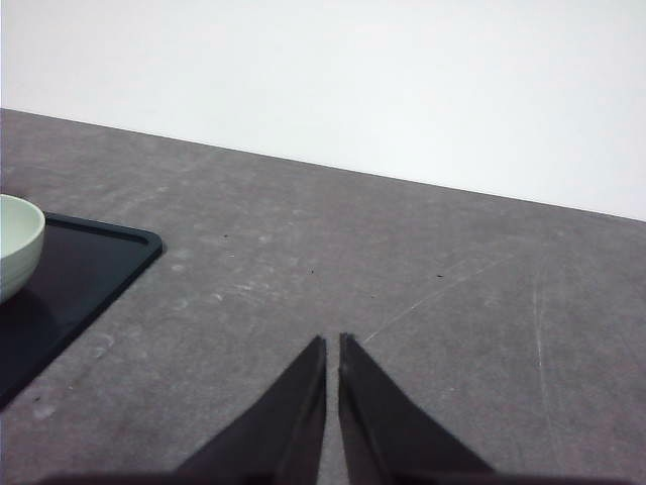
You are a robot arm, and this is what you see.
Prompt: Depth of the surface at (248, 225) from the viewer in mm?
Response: I'd say 507 mm.

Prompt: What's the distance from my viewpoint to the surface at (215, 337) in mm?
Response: The camera is 337 mm from the surface at (215, 337).

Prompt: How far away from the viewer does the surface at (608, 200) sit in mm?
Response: The camera is 696 mm from the surface at (608, 200).

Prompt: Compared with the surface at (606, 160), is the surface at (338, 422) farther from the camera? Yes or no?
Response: No

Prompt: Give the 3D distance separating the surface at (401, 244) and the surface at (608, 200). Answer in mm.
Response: I get 389 mm.

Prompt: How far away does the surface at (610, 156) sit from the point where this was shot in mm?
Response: Estimated at 668 mm.

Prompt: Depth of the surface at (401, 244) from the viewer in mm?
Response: Close to 519 mm.

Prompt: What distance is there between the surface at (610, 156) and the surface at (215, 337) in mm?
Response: My estimate is 623 mm.

